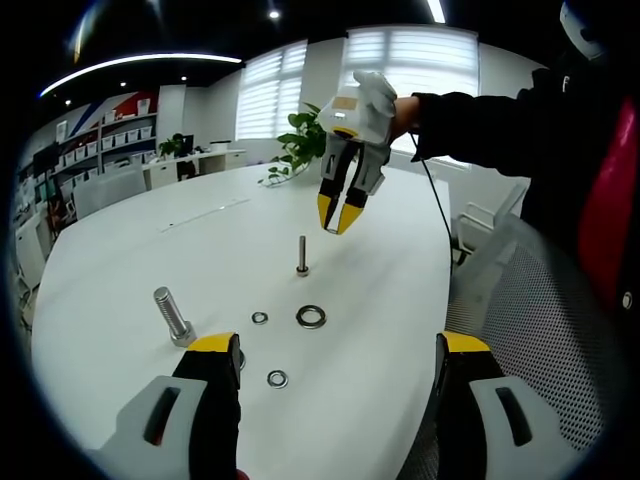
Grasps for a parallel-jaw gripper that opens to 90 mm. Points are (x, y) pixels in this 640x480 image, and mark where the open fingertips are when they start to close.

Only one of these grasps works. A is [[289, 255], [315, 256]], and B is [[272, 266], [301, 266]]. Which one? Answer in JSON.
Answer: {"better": "A", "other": "misses"}

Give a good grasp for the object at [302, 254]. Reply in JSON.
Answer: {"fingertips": [[288, 254], [316, 258]]}

